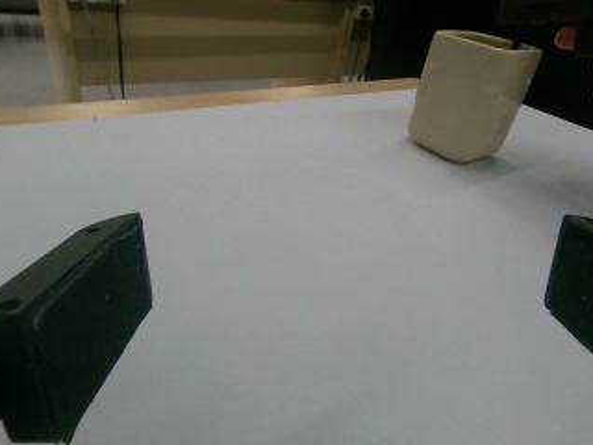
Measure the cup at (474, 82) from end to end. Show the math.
Physical span: about 13.3 cm
Edge pixels: (450, 158), (490, 36)
Apparent span = sqrt((490 - 450)^2 + (158 - 36)^2) = 128 px
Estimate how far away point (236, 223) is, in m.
0.26
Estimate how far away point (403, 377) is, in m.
0.18
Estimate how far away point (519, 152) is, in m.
0.45
